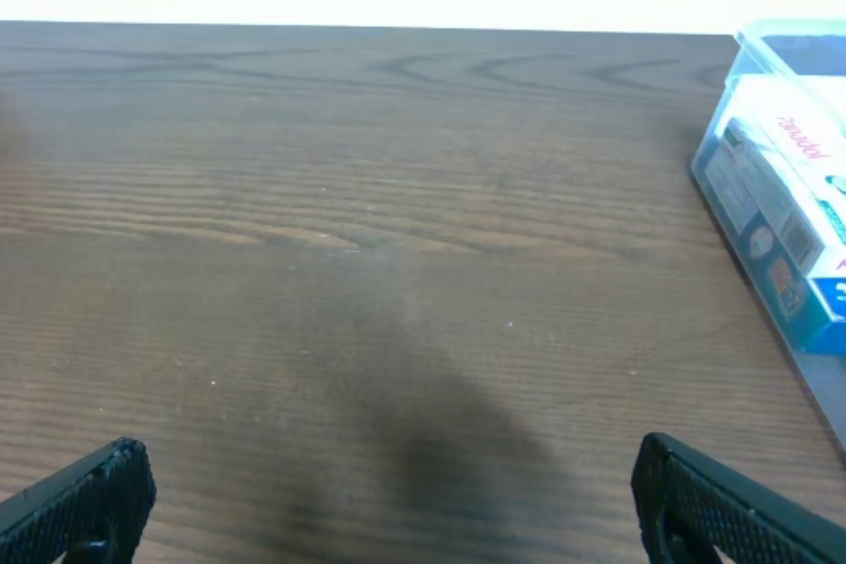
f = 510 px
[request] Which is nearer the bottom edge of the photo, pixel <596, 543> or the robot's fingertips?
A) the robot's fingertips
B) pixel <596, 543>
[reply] B)
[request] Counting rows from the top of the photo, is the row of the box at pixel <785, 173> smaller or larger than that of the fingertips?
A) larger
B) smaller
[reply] B)
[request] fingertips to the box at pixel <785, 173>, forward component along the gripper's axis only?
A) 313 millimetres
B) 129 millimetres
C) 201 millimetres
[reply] C)
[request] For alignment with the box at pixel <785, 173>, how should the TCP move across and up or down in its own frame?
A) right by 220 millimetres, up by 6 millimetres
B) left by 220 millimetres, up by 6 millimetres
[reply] A)
